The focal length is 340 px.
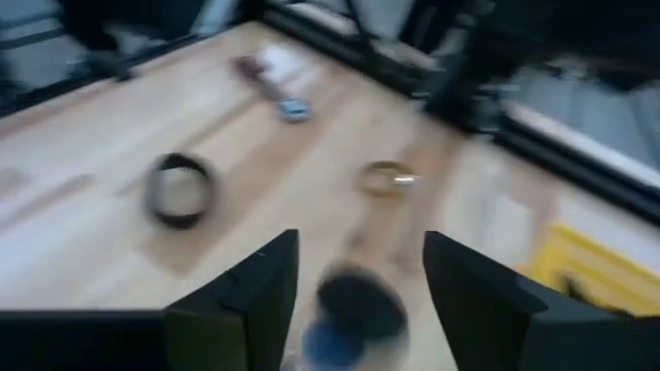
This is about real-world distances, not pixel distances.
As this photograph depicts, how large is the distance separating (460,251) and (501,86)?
1.484 feet

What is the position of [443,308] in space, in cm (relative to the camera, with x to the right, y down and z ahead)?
(3.1, 3.3, 9.1)

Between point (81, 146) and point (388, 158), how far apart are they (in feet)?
1.031

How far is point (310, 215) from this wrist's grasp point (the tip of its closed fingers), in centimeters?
21.3

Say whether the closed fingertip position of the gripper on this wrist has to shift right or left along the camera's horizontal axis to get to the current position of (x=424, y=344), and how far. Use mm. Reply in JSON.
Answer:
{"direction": "right", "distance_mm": 64}

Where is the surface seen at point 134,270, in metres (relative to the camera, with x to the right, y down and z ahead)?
(-0.143, 0.061, 0.245)

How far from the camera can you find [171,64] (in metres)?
0.420

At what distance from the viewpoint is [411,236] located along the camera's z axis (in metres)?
0.336

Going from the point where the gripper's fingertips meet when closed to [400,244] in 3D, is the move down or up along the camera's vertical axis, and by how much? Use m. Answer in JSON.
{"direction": "down", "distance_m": 0.037}

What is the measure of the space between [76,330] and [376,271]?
0.913 feet

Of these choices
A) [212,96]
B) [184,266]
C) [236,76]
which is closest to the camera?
[184,266]

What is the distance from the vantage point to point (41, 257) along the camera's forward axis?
0.234 m

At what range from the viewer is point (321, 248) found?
0.299 meters

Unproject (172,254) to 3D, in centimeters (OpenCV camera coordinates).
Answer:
(-12.2, 5.2, 26.0)

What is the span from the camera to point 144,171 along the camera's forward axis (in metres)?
0.303

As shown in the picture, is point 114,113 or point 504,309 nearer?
point 504,309

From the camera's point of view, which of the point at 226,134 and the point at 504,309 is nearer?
the point at 504,309

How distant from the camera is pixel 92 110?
33.5 centimetres

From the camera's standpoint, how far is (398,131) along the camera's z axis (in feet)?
1.483

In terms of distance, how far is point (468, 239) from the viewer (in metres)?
0.353

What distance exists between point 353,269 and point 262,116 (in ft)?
0.694

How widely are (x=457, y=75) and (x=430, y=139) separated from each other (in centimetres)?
10.1

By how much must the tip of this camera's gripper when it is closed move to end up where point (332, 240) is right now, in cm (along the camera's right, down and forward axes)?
(-0.8, 3.1, 19.9)

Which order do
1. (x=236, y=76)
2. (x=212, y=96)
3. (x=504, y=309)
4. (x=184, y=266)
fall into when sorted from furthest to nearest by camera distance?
(x=236, y=76) → (x=212, y=96) → (x=184, y=266) → (x=504, y=309)

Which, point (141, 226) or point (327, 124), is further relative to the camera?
point (327, 124)

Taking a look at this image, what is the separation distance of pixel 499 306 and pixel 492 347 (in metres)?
0.010

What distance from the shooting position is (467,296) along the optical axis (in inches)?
3.08
